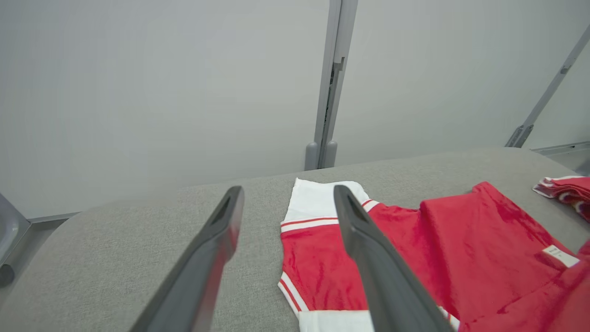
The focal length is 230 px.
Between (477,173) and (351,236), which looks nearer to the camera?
(351,236)

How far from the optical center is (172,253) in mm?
283

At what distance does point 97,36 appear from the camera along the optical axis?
440mm

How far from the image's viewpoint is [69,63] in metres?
0.45

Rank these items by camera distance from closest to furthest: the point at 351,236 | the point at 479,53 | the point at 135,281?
the point at 351,236 → the point at 135,281 → the point at 479,53

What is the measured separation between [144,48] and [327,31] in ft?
1.39

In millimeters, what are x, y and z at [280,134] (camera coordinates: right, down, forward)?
(-46, -130, 696)

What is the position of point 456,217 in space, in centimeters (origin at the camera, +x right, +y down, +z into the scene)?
(21.7, 5.6, 29.9)

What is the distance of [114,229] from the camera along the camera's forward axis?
320 millimetres

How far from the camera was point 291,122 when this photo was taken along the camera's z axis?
2.232ft

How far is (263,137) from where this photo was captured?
68.8 cm

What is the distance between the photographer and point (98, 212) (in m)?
0.35

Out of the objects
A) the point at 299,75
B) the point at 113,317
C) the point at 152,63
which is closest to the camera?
the point at 113,317

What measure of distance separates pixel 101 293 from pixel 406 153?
3.095 feet

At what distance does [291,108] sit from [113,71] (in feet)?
1.42

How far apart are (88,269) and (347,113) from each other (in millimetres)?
685

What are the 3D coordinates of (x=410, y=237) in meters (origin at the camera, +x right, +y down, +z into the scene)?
(0.153, 0.080, 0.297)

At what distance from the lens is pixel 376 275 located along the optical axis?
0.213ft

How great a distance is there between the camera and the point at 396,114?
75.5 cm

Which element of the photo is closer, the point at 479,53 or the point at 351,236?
the point at 351,236

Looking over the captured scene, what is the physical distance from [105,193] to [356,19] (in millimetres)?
858

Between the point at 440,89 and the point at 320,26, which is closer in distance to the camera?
the point at 320,26

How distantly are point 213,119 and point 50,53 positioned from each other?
0.35 m
